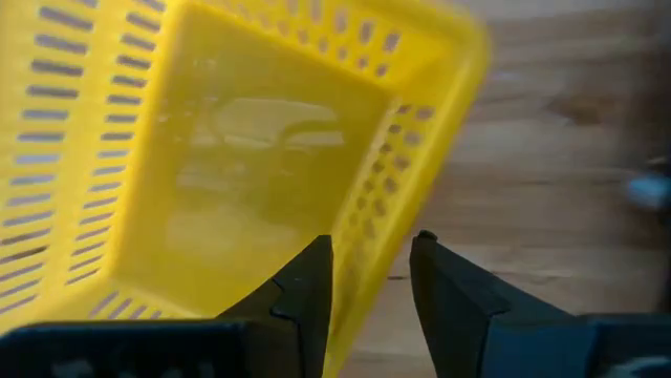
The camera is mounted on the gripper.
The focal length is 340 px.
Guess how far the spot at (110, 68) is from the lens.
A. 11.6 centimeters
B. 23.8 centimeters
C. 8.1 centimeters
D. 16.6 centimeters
A
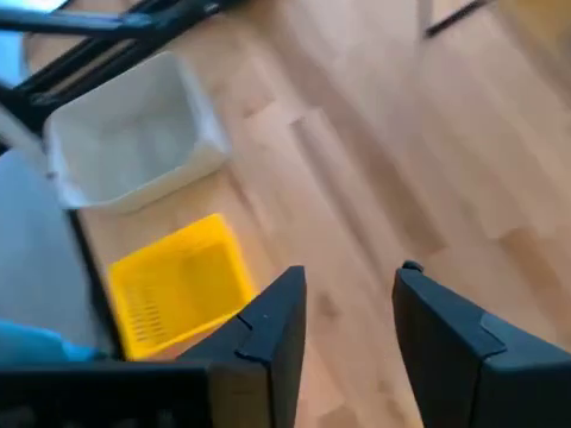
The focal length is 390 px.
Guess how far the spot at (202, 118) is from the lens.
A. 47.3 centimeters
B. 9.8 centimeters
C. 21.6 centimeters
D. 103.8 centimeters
A
